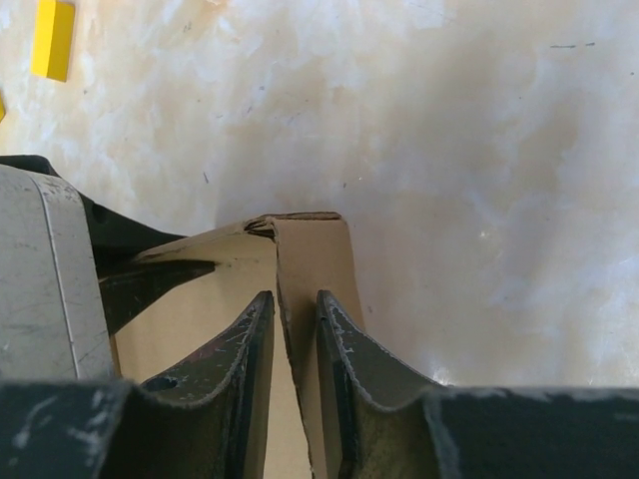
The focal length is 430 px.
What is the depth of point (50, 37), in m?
0.287
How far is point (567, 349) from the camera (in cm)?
14.4
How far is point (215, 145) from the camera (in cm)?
22.7
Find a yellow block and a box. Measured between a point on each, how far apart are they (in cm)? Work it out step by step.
Yellow block: pixel (46, 52), depth: about 29.0 cm
Box: pixel (284, 249), depth: about 14.4 cm
Offset across the image: about 21.5 cm
Depth offset = 29.0 - 14.4 = 14.6 cm
Total distance = sqrt(offset across the image^2 + depth offset^2) = sqrt(21.5^2 + 14.6^2) = 26.0 cm
